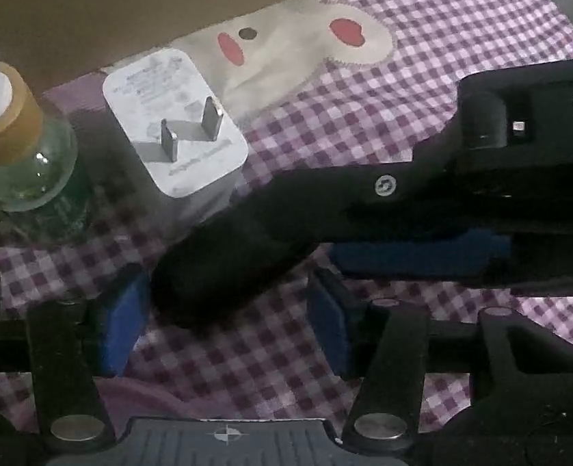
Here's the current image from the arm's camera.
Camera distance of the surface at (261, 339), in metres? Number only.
0.169
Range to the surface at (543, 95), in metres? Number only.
0.074
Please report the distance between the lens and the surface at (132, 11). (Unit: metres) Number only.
0.159
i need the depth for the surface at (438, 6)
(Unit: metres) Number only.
0.230
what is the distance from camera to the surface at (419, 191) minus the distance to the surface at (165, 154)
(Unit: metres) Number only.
-0.023
